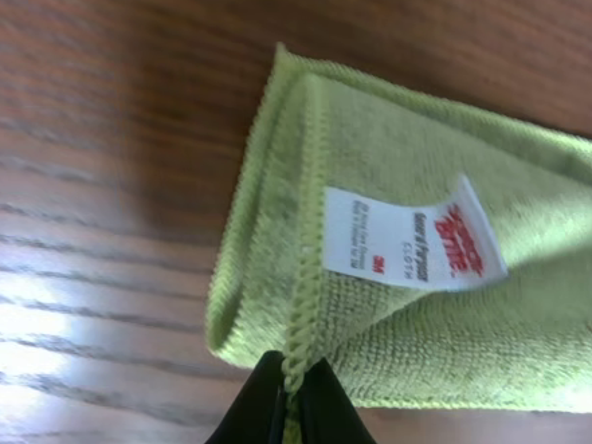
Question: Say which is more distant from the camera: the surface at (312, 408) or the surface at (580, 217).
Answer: The surface at (580, 217)

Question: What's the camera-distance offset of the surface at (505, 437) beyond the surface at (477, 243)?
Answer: 8.0 centimeters

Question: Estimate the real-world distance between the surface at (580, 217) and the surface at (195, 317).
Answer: 14.4 centimeters

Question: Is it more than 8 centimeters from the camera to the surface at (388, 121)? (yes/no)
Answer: Yes

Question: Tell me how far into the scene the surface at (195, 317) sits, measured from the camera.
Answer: 14.9 centimeters

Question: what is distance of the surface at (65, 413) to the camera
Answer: 14.4 centimeters

